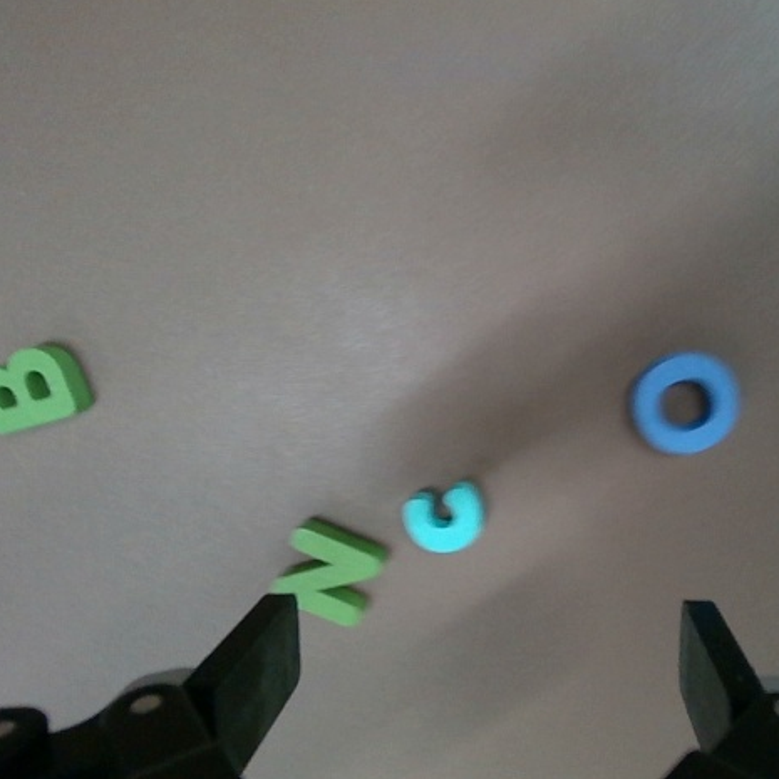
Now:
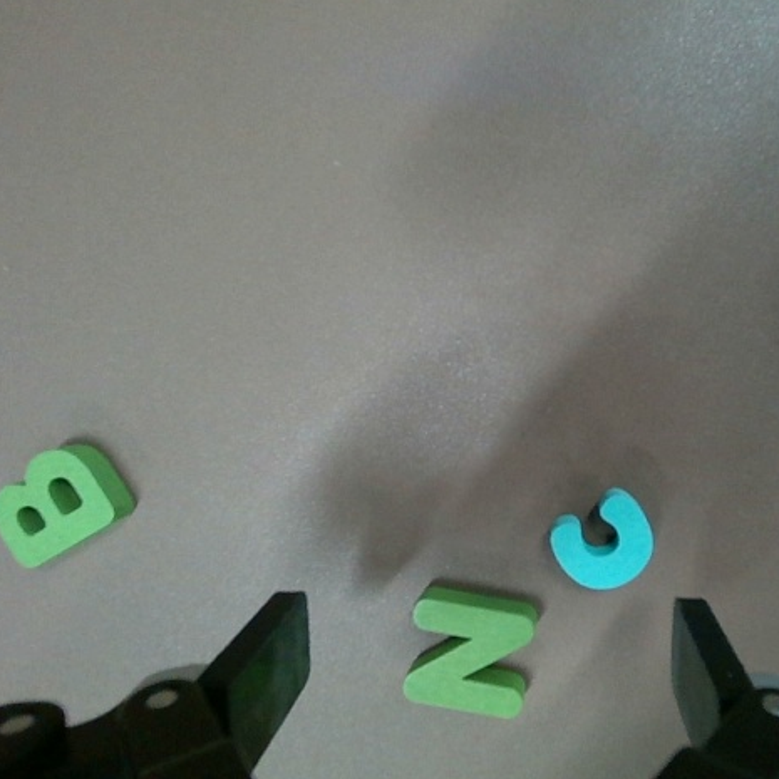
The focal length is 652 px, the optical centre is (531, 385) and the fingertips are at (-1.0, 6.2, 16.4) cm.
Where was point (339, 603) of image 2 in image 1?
[237, 515]
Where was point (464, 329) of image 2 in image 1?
[379, 337]
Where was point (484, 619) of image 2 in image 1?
[344, 552]
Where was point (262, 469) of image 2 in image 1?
[198, 401]
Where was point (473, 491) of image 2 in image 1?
[357, 458]
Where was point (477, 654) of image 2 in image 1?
[333, 576]
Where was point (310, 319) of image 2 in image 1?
[263, 299]
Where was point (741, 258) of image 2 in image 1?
[595, 341]
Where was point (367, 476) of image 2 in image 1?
[279, 428]
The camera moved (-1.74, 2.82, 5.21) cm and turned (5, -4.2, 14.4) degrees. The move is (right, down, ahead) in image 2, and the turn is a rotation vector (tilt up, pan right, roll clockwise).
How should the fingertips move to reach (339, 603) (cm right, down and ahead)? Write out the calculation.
Match in image 1: (237, 515)
Lens distortion: small
Corrected for the turn = (237, 515) rotated by (-5, 4.2, -14.4) degrees = (334, 634)
Shift in y = 634 - 603 = 31 px
Pixels from centre = 634 - 385 = 249 px
Depth = (focal length * move down - pixels from centre * move ahead) / shift = (652 * 2.82 - 249 * 5.21) / 31 = (1838.64 - 1297.29) / 31 = 541.35 / 31 = 17.5 cm
Right of the camera = (x - centre x) * depth / focal length = (339 - 531) * 17.5 / 652 = -5.2 cm
Down from the camera = (y - centre y) * depth / focal length = (603 - 385) * 17.5 / 652 = 5.9 cm
Offset = (right, down, depth) - fingertips = (-5.2, 5.9, 17.5) - (-1.0, 6.2, 16.4) = (-4.2, -0.3, 1.1) cm
Between the fingers? maybe
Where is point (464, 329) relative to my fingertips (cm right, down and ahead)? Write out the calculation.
Match in image 1: (379, 337)
Lens distortion: small
Corrected for the turn = (379, 337) rotated by (-5, 4.2, -14.4) degrees = (428, 426)
Shift in y = 426 - 329 = 97 px
Pixels from centre = 426 - 385 = 41 px
Depth = (focal length * move down - pixels from centre * move ahead) / shift = (652 * 2.82 - 41 * 5.21) / 97 = (1838.64 - 213.61) / 97 = 1625.03 / 97 = 16.8 cm
Right of the camera = (x - centre x) * depth / focal length = (464 - 531) * 16.8 / 652 = -1.7 cm
Down from the camera = (y - centre y) * depth / focal length = (329 - 385) * 16.8 / 652 = -1.4 cm
Offset = (right, down, depth) - fingertips = (-1.7, -1.4, 16.8) - (-1.0, 6.2, 16.4) = (-0.7, -7.6, 0.4) cm
Between the fingers? no
